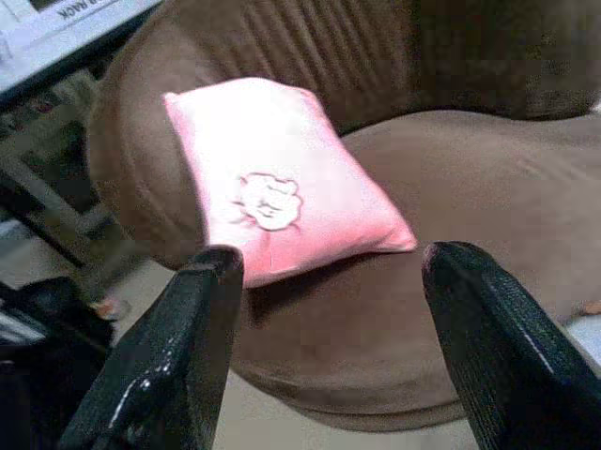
How far is the pink pillow at (281, 178) from me, looking through this camera (cm)? A rough figure will do.
Approximately 50 centimetres.
depth from camera for the spot at pixel (542, 75)
In cm, please. A rough figure will do.
Looks like 62 centimetres.
please estimate depth for the spot at pixel (291, 350)
In cm, please. A rough figure will do.
53 centimetres.
Give me the depth of the spot at pixel (115, 85). In cm, please. A rough figure will do.
I'd say 65 centimetres.
How much further from the lens than the spot at pixel (541, 276) is the spot at pixel (136, 115) (cm)? A rough figure will do.
It's 14 centimetres farther away.
